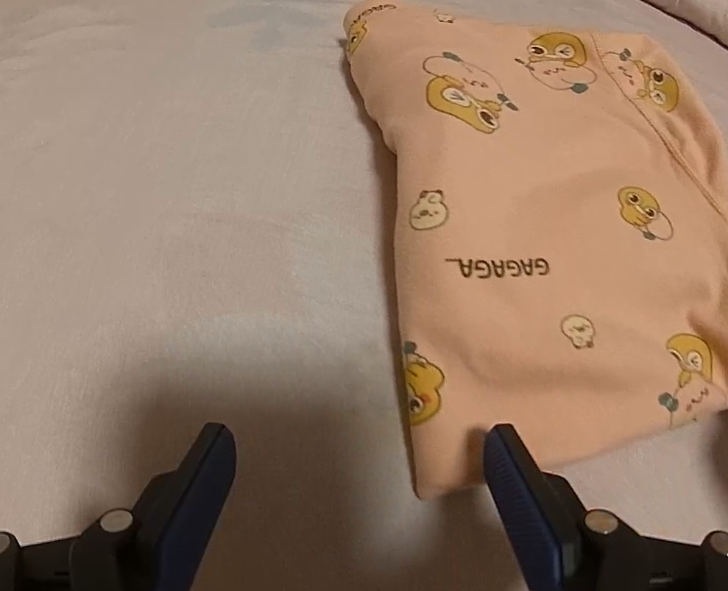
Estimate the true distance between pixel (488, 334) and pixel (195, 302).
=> 10.6 cm.
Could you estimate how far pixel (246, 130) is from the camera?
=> 20.5 cm.
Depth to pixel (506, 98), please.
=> 18.1 cm.
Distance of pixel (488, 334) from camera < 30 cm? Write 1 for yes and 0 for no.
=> 1
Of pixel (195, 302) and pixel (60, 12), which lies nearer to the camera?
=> Pixel (195, 302).
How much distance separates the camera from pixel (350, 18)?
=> 22.1 cm.
